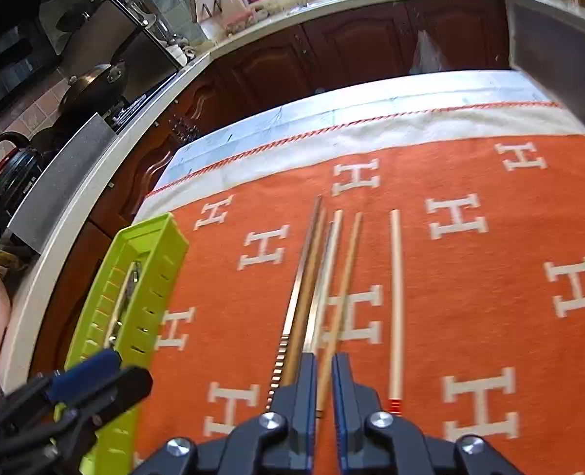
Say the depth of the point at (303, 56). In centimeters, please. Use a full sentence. Seen from the camera, the point at (303, 56) lies at a depth of 87.3cm.
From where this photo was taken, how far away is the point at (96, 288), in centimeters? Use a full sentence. The distance from the camera to the point at (96, 288) is 28.7cm.
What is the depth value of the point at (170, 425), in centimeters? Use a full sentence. Looking through the camera, the point at (170, 425) is about 18.6cm away.
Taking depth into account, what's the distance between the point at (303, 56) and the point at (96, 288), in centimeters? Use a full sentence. The distance separating the point at (303, 56) and the point at (96, 288) is roughly 92.1cm.
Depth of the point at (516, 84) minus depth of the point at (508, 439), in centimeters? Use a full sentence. Behind the point at (508, 439), at a greater camera distance, sits the point at (516, 84), by 18.7cm.
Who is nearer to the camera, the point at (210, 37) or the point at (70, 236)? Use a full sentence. The point at (210, 37) and the point at (70, 236) differ in depth, and the closer of them is the point at (70, 236).
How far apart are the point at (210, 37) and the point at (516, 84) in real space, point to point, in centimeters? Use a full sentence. Measured in 3D, the distance from the point at (210, 37) to the point at (516, 84) is 109.5cm.
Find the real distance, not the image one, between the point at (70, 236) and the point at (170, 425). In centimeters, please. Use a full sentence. The point at (170, 425) lies at a distance from the point at (70, 236) of about 36.1cm.
